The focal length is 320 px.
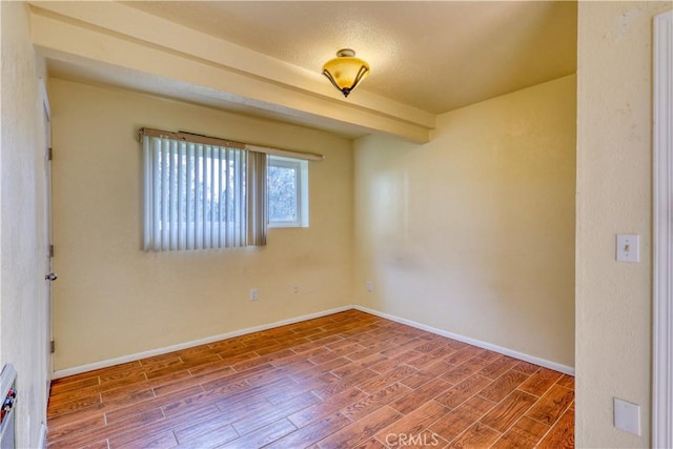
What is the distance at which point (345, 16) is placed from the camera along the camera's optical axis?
182 centimetres

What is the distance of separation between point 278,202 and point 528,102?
279 centimetres

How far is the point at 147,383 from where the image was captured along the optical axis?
250cm

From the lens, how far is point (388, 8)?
1758 millimetres

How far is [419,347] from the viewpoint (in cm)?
320

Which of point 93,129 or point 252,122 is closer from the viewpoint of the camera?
point 93,129

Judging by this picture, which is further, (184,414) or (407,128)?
(407,128)

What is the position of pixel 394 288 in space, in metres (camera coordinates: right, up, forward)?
(0.74, -0.81, 4.06)

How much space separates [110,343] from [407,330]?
292 centimetres

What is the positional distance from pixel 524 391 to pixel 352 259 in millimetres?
2665

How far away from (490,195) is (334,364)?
7.06 ft

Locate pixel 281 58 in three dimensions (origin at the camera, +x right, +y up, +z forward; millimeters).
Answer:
(-396, 1192, 2309)

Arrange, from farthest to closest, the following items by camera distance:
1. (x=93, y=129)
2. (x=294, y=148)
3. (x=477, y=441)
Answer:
(x=294, y=148) → (x=93, y=129) → (x=477, y=441)

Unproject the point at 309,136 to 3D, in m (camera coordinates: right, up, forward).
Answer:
(-0.34, 1.13, 4.11)

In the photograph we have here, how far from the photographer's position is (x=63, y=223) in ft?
8.52

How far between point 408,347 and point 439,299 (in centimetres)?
67

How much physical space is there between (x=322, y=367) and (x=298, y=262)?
5.02ft

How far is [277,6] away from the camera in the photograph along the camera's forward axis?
1754mm

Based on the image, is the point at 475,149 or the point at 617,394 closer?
the point at 617,394

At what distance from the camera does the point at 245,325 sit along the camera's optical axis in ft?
11.8

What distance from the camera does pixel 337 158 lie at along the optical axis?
4.43m

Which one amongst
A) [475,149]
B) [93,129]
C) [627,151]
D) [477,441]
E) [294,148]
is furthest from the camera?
[294,148]

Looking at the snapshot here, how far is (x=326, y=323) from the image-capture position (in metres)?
3.99
